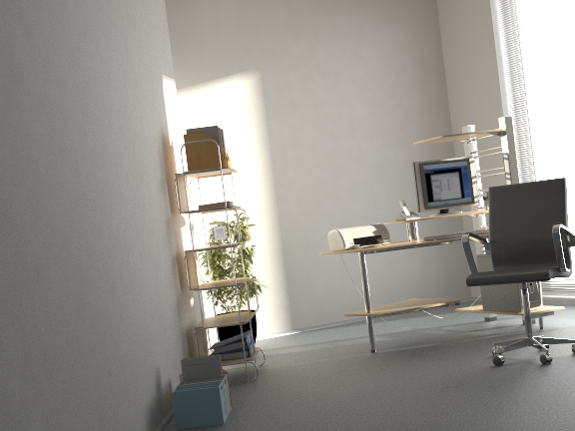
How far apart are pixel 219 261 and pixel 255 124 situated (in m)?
1.45

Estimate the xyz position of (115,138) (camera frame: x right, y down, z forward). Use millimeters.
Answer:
(-854, -383, 4437)

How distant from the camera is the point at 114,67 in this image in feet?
15.2

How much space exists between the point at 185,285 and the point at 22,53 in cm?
297

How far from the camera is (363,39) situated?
27.1 feet

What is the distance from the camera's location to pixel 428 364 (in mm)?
5427

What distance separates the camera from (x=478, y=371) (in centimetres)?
501

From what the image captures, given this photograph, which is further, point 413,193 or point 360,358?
point 413,193

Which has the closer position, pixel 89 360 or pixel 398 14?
pixel 89 360

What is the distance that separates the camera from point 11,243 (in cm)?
280

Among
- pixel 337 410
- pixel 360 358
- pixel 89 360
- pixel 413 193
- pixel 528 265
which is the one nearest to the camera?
pixel 89 360

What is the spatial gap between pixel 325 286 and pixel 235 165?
1.37 meters

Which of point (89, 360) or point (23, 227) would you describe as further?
point (89, 360)

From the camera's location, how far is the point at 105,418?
3.59 meters

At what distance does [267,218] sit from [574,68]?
2.88 m

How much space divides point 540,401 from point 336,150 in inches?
170

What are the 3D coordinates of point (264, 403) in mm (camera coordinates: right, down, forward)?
(-130, 1044, 4884)

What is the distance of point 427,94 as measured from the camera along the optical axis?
853 centimetres

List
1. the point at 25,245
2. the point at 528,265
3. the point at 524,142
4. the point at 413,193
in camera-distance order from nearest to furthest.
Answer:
the point at 25,245 → the point at 528,265 → the point at 524,142 → the point at 413,193

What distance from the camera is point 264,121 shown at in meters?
7.81

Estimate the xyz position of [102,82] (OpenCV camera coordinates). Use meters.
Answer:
(-0.89, -0.64, 4.32)

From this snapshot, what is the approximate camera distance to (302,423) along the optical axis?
428 cm

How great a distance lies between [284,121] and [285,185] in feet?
1.86
